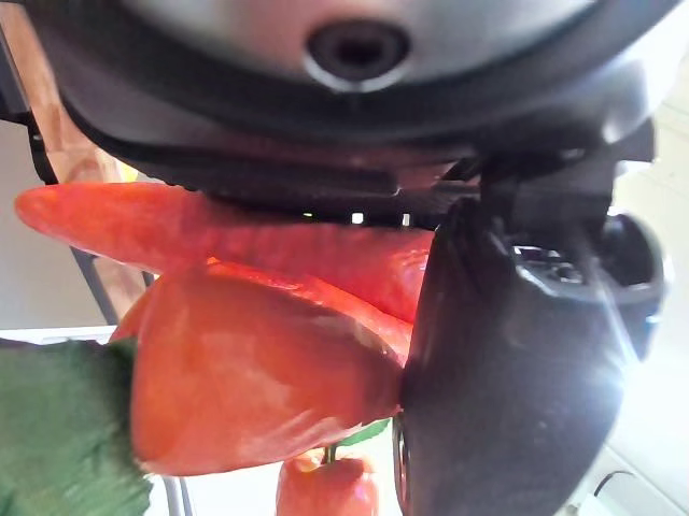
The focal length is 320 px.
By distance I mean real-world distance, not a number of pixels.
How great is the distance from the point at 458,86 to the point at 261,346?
5.5cm

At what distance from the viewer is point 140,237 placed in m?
0.09

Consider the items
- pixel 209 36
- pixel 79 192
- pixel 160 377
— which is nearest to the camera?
pixel 209 36

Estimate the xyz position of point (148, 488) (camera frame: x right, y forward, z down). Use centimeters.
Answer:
(-4.5, 6.8, 4.6)

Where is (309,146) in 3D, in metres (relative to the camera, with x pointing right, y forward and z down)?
(-0.008, 0.050, -0.020)

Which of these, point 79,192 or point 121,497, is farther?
point 79,192

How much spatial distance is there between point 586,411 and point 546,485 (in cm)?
1.5

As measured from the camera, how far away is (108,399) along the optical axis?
6.1cm

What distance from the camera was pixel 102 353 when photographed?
64 millimetres

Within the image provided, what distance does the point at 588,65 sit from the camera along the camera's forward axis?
0.04 m

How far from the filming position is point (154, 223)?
0.277 ft

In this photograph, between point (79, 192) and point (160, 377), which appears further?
point (79, 192)

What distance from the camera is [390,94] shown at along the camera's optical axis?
0.146 ft

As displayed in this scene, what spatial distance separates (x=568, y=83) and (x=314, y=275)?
6.1cm

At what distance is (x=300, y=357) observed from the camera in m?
0.07

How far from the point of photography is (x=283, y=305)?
6.6 cm

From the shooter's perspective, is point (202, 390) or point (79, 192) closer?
point (202, 390)

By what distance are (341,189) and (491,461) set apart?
0.05m

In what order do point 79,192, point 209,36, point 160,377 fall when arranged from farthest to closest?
point 79,192 → point 160,377 → point 209,36

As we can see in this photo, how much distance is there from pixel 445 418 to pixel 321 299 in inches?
1.36

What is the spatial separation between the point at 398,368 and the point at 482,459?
0.96 inches

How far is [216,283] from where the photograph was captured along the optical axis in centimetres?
6.5

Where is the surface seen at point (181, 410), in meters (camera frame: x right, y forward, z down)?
(-0.034, 0.061, 0.026)
